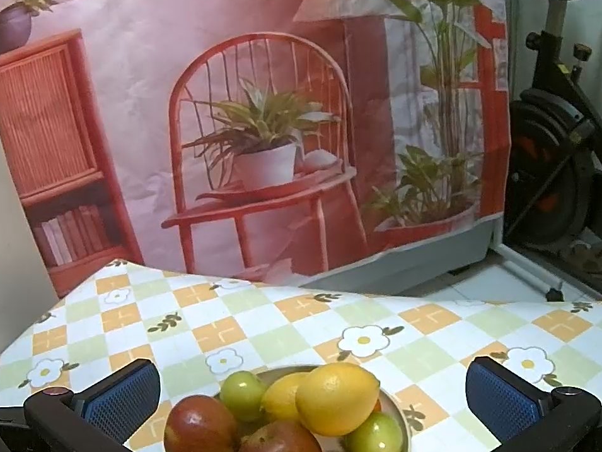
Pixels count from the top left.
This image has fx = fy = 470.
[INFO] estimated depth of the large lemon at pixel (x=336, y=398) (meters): 0.329
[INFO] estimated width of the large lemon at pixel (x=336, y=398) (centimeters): 5.7
